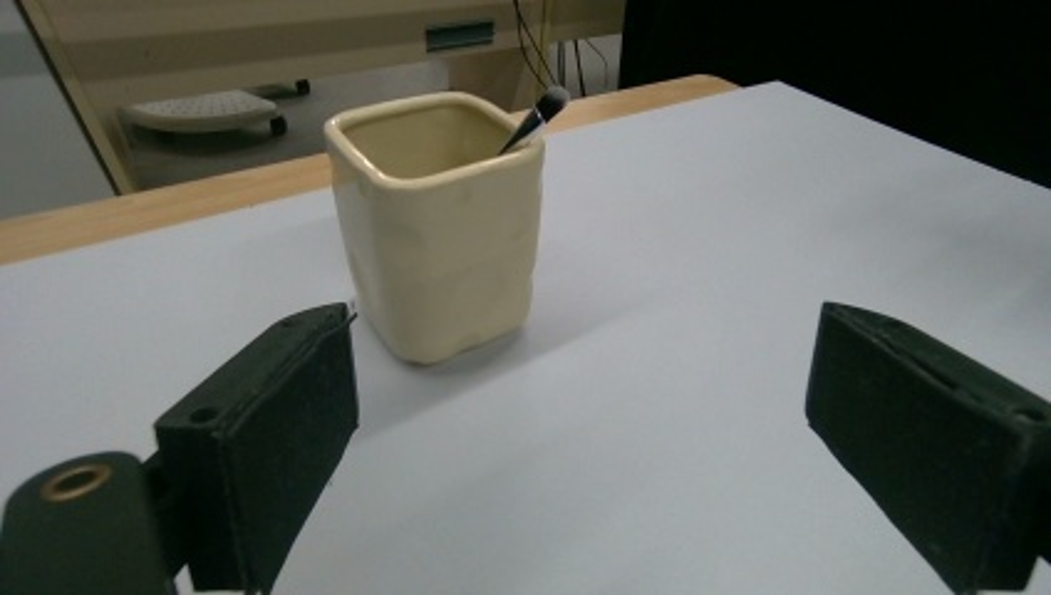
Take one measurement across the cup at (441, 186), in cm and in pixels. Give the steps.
True size ≈ 12.9 cm
Edges: (425, 95), (470, 348)
Size in pixels = sqrt((470 - 425)^2 + (348 - 95)^2) = 257 px
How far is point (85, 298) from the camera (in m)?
0.301
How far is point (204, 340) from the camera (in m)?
0.283
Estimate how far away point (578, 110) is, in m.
0.592
